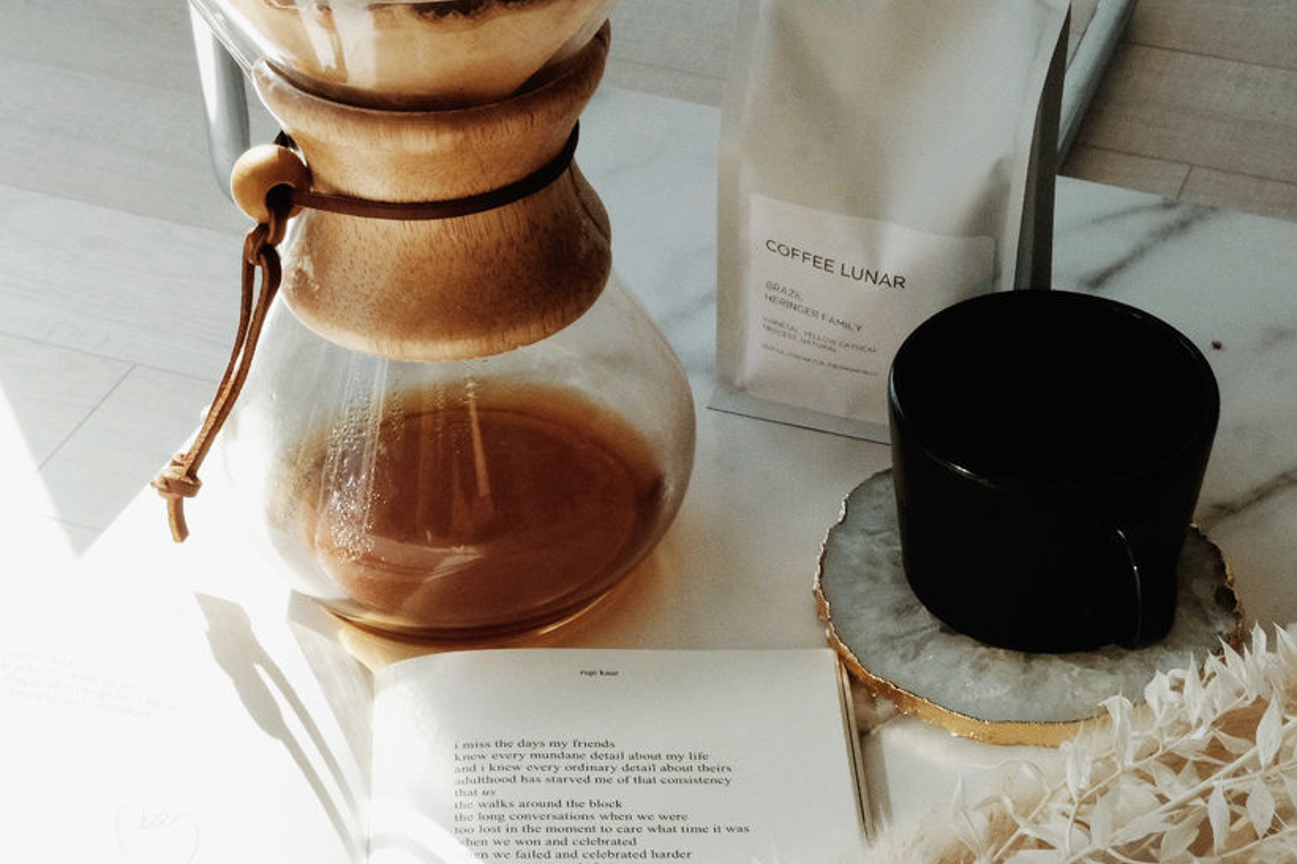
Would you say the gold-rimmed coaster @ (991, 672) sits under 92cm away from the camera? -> yes
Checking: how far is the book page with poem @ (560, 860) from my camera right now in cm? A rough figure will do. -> 64cm
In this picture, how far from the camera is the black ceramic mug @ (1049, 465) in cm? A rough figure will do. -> 70cm
